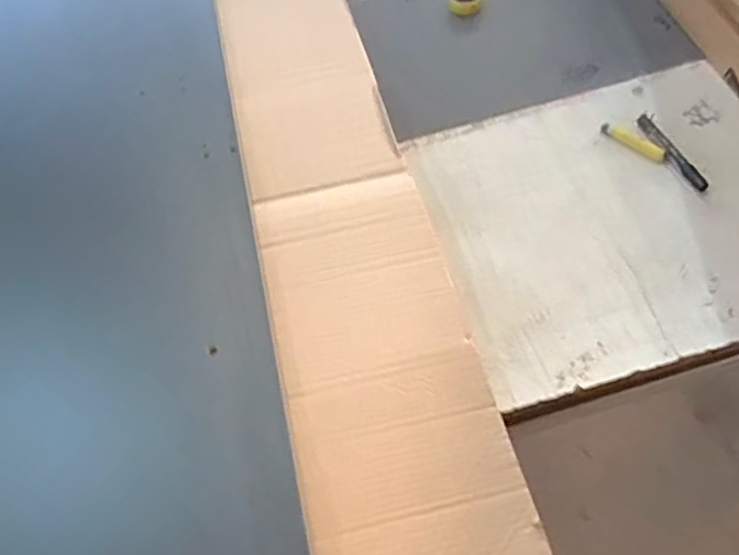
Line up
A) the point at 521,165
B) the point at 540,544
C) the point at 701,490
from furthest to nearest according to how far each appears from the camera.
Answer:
the point at 701,490, the point at 521,165, the point at 540,544

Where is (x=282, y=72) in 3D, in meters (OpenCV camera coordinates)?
(-0.113, -0.264, 0.839)

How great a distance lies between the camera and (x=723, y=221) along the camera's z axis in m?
0.742

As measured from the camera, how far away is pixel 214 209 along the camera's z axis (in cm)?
83.6

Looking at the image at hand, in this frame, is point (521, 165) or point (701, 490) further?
point (701, 490)

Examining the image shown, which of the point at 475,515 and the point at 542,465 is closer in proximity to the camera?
the point at 475,515

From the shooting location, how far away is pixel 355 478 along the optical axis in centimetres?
57.2

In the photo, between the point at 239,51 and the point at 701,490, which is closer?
the point at 239,51

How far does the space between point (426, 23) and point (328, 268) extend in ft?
1.622

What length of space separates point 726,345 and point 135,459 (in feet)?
2.271

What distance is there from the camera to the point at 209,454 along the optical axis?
2.745 feet

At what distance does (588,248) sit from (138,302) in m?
0.567

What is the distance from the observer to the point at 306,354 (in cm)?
63.5

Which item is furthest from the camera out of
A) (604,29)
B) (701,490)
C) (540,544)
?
(701,490)

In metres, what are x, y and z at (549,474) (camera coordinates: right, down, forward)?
(0.351, 0.383, 1.270)

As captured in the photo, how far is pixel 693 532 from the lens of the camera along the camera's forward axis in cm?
125.3

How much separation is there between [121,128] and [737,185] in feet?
2.449

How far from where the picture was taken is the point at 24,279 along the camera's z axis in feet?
2.673

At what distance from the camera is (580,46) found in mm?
903

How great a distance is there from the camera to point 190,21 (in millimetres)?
895

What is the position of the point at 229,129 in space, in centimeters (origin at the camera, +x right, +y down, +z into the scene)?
(-17.3, -18.2, 80.3)

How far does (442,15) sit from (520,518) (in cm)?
72.9

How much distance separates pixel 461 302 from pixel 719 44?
0.507 meters
